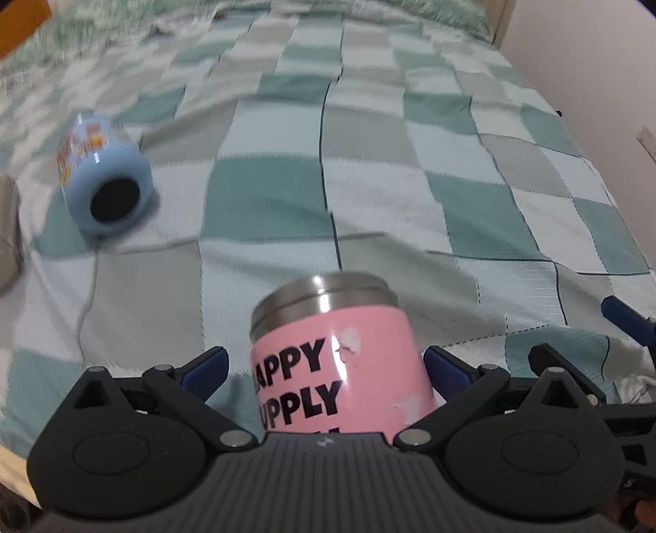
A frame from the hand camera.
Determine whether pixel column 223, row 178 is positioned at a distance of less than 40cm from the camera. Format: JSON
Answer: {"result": true}
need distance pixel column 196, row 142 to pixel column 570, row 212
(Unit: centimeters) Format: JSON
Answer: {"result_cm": 41}
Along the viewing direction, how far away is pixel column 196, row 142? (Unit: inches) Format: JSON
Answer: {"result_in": 11}
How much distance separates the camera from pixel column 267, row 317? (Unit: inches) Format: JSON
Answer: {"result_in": 5}
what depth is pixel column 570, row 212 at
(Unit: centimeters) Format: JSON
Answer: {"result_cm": 26}
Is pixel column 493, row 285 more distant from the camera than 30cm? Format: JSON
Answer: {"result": false}
